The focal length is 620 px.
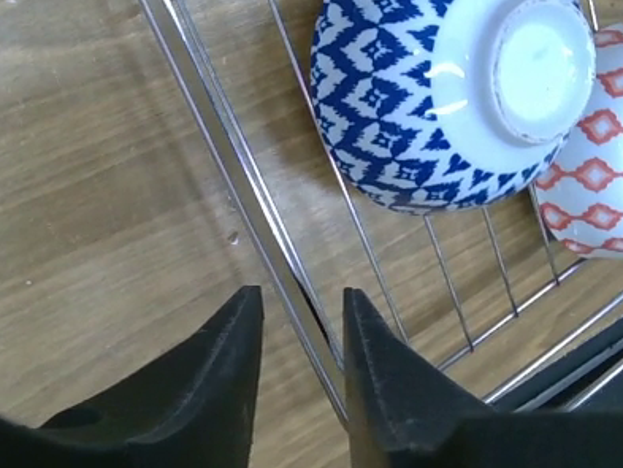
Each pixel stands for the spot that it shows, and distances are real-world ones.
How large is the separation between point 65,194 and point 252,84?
0.082m

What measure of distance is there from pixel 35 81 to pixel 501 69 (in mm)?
157

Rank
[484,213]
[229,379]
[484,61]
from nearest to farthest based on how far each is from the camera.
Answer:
1. [229,379]
2. [484,61]
3. [484,213]

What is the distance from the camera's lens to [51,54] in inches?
8.45

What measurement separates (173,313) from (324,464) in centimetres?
11.0

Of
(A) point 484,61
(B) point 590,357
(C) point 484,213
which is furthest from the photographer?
(B) point 590,357

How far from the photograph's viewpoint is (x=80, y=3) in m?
0.215

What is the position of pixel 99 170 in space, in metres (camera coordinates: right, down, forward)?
(-0.078, -0.023, 0.229)

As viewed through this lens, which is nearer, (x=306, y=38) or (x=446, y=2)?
(x=446, y=2)

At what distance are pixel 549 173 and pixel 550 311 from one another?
0.335 feet

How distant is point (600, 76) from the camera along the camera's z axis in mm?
261

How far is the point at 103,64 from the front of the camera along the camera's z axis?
0.222 m

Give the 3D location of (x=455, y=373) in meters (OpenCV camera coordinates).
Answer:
(0.075, 0.073, 0.323)

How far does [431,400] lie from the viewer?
8.1 cm

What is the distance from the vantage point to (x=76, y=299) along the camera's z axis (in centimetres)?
23.4

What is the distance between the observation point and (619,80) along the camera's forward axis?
0.256 meters

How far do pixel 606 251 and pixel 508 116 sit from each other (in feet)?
0.417

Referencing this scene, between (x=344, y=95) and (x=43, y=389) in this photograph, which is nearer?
(x=344, y=95)

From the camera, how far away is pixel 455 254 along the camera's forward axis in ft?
1.007

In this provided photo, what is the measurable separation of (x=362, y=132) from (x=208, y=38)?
0.239ft

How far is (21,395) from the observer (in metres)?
0.233

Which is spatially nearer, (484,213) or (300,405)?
(300,405)

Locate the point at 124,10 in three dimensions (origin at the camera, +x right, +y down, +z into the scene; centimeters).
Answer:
(-6.7, -8.0, 22.2)
